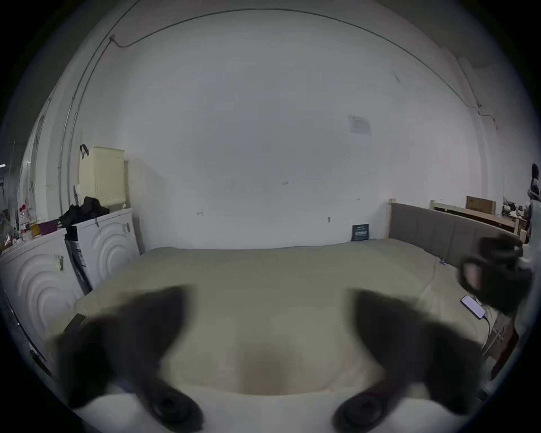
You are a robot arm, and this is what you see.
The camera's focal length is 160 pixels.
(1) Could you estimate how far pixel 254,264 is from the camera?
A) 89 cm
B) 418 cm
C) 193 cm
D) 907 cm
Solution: A)
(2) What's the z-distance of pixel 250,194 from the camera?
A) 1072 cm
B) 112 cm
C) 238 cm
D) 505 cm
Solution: B)
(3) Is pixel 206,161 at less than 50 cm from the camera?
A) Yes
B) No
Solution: B)
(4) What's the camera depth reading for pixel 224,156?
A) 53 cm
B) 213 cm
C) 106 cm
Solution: C)
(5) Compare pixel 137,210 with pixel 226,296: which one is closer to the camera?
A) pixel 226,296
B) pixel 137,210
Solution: A)
